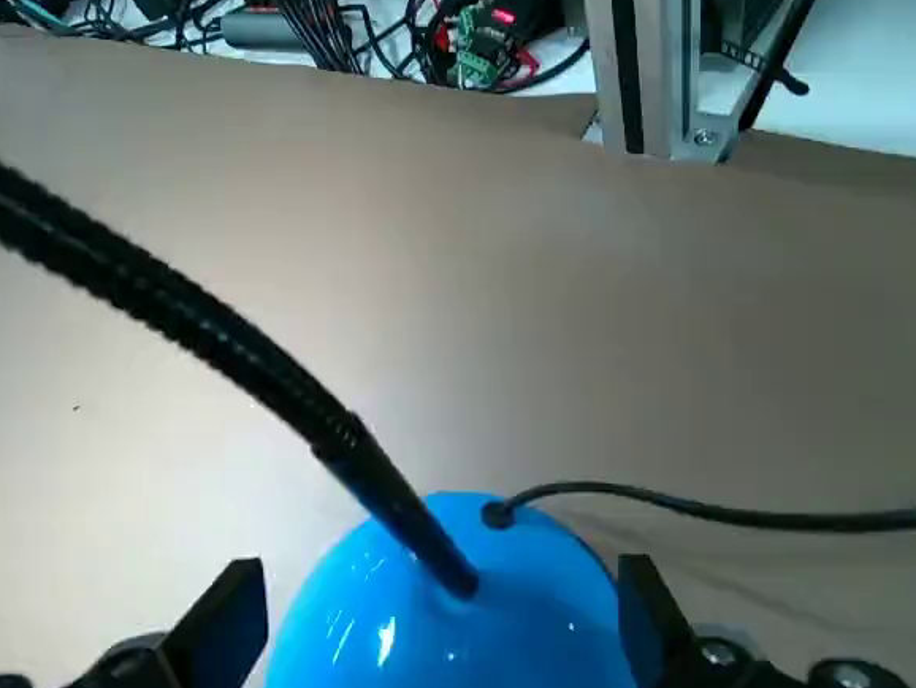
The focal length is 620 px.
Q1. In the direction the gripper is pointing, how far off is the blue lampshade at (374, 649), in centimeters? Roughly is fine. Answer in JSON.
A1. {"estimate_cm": 5}

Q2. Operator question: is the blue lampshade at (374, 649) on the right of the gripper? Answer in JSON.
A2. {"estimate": false}

